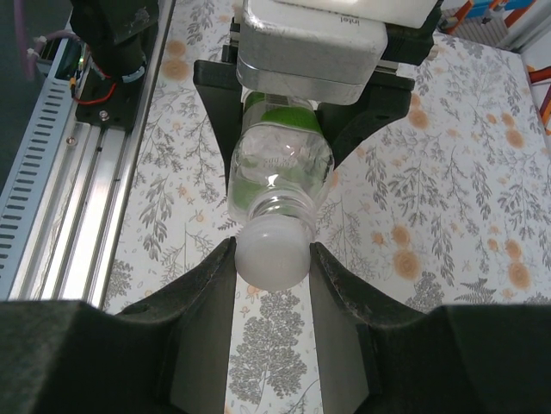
### the camera and the spot at (215, 172) more than 190 mm apart?
yes

### I'm trying to tell which is farther from the camera, the spot at (196, 241) or the spot at (472, 53).
spot at (472, 53)

### the camera and the spot at (507, 344) less than 44 mm apart?
yes

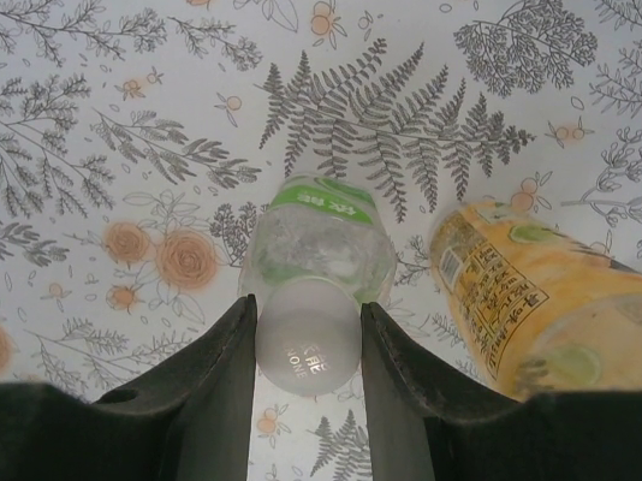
### the camera and the spot at (483, 391) more than 100 mm apart?
no

### I'm trying to tell which is farther from the camera, the spot at (349, 16) or the spot at (202, 473).
spot at (349, 16)

### the camera and the spot at (271, 344) less than 55 mm apart?
no

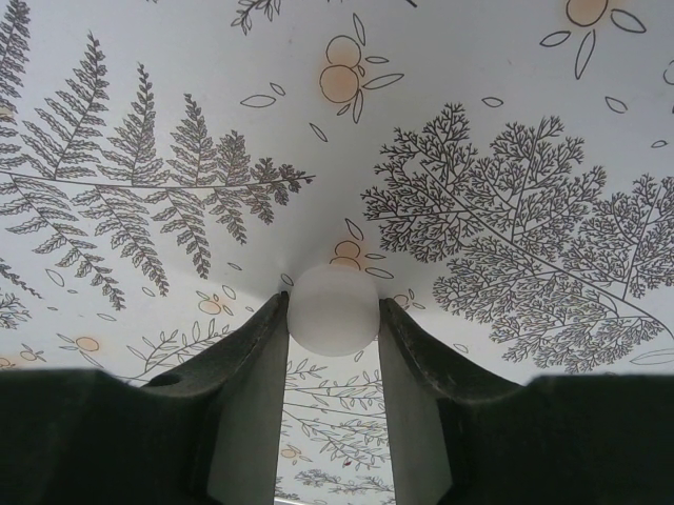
### the camera and the spot at (566, 26) more than 50 mm apart?
yes

### I'm trying to tell which is farther from the camera, the spot at (111, 365) or the spot at (343, 57).
spot at (111, 365)

### the camera and the spot at (262, 228) less than 200 mm apart?
yes

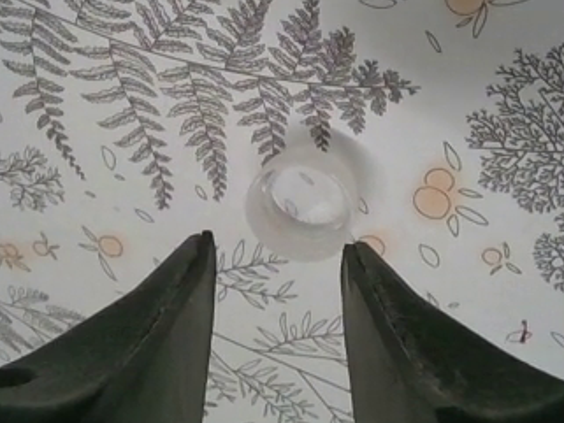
### the camera and the spot at (403, 395) more than 40 mm apart?
yes

### I'm trying to tell which is farther from the camera, the spot at (364, 23) or the spot at (327, 415).
spot at (327, 415)

### the camera and the spot at (470, 44) less than 300 mm apart?
yes

